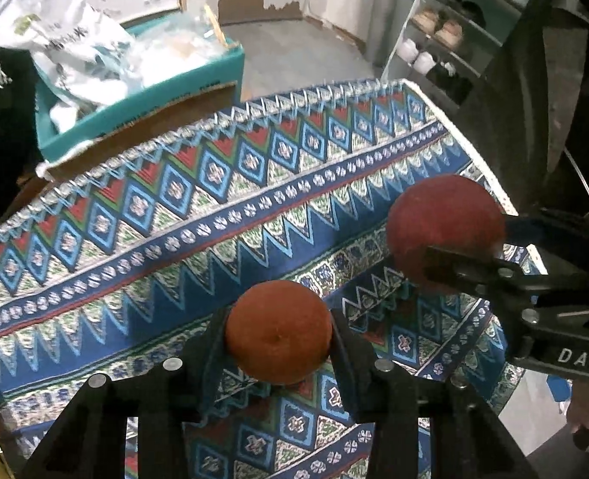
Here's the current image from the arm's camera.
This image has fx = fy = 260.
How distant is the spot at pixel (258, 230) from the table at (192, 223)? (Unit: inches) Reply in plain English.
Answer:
About 2 inches, straight-line.
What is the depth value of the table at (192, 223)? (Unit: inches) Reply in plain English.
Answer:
Around 8 inches.
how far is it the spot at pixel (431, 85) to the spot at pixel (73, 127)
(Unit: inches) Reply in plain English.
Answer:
Around 43 inches, point to point.
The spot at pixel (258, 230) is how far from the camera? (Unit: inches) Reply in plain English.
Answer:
It's roughly 8 inches from the lens.
